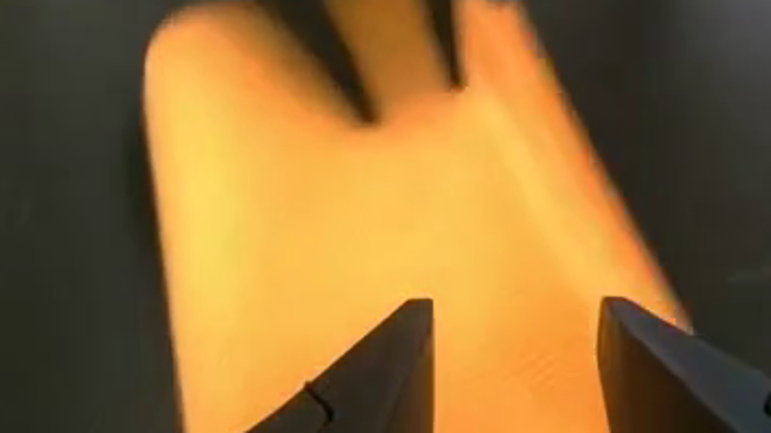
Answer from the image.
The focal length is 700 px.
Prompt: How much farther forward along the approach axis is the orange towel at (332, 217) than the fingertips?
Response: Around 0.060 metres forward.

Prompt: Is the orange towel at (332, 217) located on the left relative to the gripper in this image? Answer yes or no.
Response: yes

